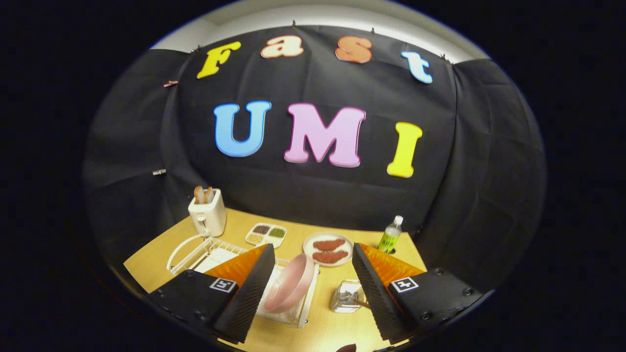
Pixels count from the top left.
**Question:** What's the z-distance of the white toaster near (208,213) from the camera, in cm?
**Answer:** I'd estimate 48.2 centimetres.

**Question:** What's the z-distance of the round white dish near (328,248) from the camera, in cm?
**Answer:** I'd estimate 55.8 centimetres.

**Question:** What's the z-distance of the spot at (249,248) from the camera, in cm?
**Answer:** I'd estimate 51.7 centimetres.

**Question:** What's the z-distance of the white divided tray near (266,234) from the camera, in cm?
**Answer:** I'd estimate 60.1 centimetres.

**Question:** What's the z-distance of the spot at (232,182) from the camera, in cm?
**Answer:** I'd estimate 76.3 centimetres.

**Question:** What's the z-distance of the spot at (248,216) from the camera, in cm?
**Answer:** I'd estimate 72.8 centimetres.

